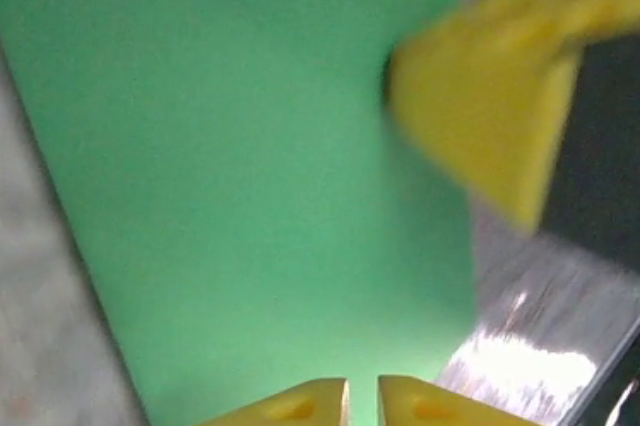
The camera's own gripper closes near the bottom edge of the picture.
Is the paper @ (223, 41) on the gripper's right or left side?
Easy: left.
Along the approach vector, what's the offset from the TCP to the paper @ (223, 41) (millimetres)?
36 mm more.
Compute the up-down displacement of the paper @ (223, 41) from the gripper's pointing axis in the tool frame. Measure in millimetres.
43 mm up.
